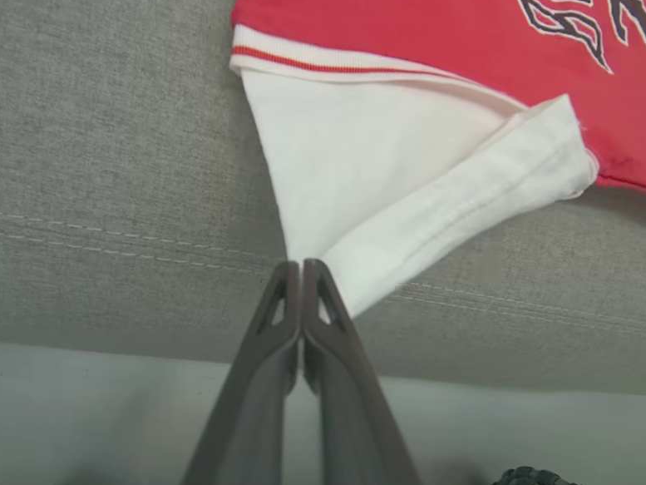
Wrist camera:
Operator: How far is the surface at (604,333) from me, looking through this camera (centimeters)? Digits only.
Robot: 25.1
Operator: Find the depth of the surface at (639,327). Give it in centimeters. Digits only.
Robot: 25.7
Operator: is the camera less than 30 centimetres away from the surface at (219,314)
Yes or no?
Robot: yes
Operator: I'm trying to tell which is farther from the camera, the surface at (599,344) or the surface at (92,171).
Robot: surface at (599,344)
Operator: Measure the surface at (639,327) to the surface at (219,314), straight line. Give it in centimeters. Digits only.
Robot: 25.2
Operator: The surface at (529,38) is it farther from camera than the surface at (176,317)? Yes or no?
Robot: yes
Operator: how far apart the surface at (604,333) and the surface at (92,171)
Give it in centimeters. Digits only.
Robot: 28.5
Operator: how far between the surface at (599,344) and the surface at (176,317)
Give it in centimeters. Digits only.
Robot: 24.8
